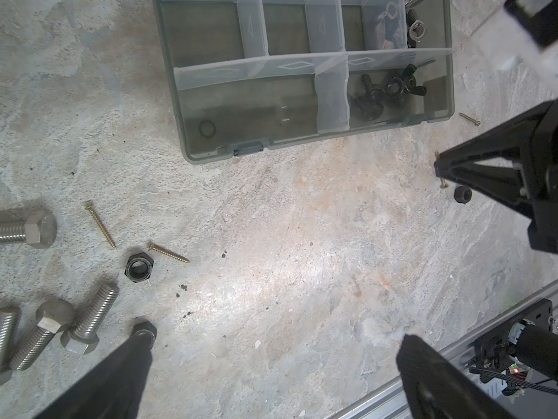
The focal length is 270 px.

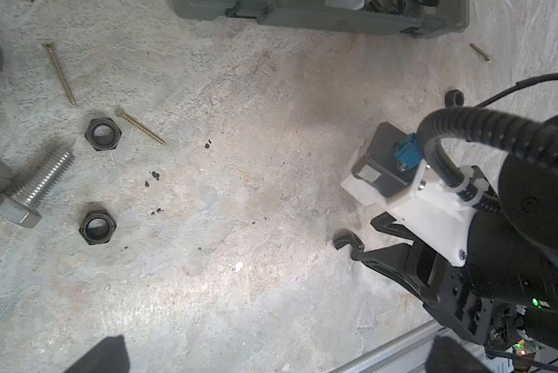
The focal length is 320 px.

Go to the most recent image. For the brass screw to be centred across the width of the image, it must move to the right.
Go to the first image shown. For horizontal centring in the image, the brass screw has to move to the right.
